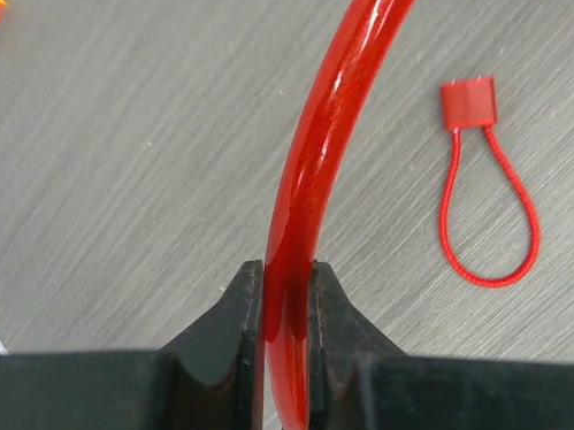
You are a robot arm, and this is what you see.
Question: Assess if the spot at (x=109, y=232) is at a larger distance from the camera than the spot at (x=411, y=101). Answer yes or no.
Answer: Yes.

Question: What is the distance between the camera and the spot at (x=38, y=213) in centimeters? Answer in a sentence.
Answer: The scene depth at the spot at (x=38, y=213) is 49.3 centimetres.

Question: depth check: the spot at (x=312, y=207) beyond the spot at (x=97, y=16)? Answer yes or no.
Answer: No.

